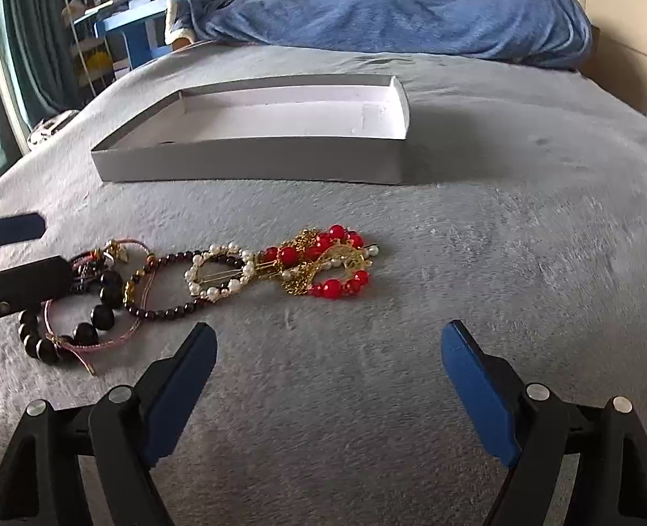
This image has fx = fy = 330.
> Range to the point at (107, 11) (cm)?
102 cm
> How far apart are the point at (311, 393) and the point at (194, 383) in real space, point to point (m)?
0.05 m
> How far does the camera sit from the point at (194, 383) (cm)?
9 cm
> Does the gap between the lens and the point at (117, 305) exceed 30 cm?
Nope
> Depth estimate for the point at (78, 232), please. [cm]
22 cm
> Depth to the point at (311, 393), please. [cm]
13 cm
